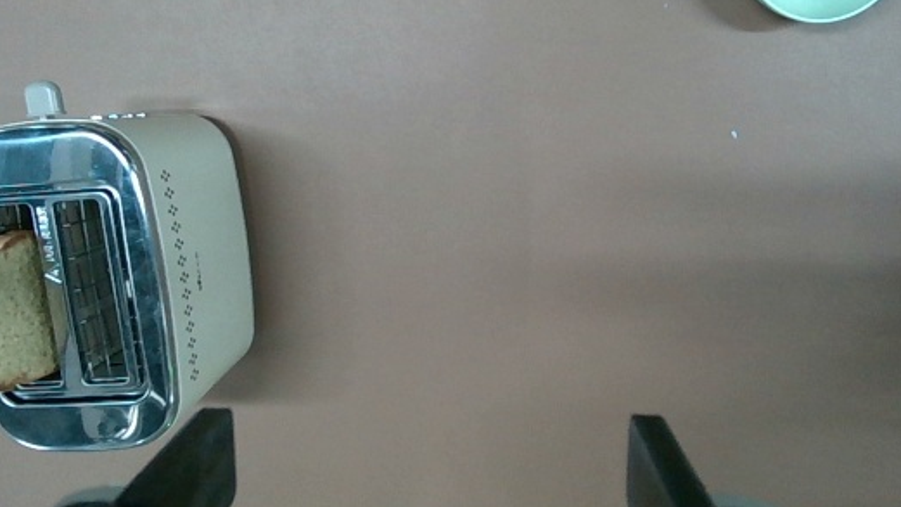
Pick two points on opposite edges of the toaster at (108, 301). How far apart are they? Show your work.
Physical span ≈ 24.9 cm
Endpoints: (83, 119), (129, 444)
Apparent span = √((129 − 83)² + (444 − 119)²) = 328 px
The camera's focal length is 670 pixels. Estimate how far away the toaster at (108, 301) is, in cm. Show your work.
Distance from the camera = focal length × physical span ÷ apparent span = 670 × 24.9 ÷ 328 = 50.9 cm
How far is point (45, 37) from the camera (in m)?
0.637
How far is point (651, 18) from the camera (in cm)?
60.4
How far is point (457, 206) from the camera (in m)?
0.640
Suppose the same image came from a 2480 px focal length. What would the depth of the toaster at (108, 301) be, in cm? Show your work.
Distance from the camera = focal length × physical span ÷ apparent span = 2480 × 24.9 ÷ 328 = 188.3 cm
